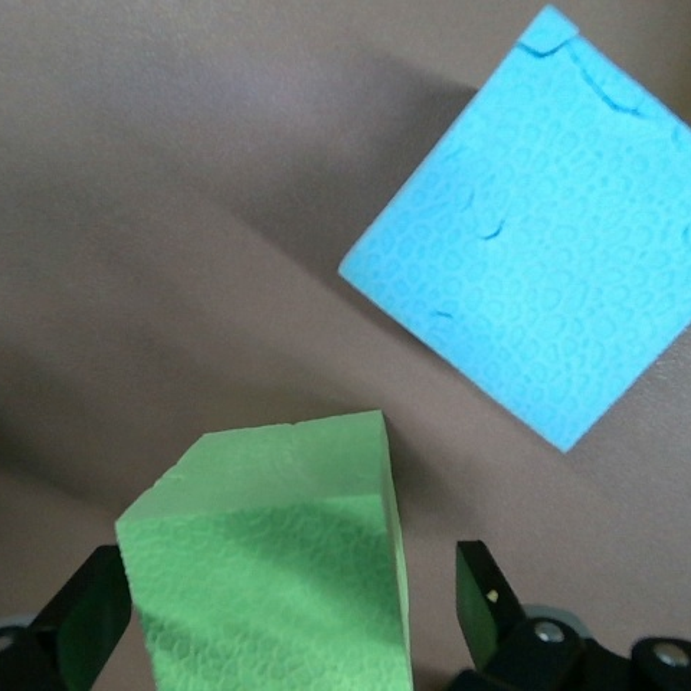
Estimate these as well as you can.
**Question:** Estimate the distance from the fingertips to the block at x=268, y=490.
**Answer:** 50 mm

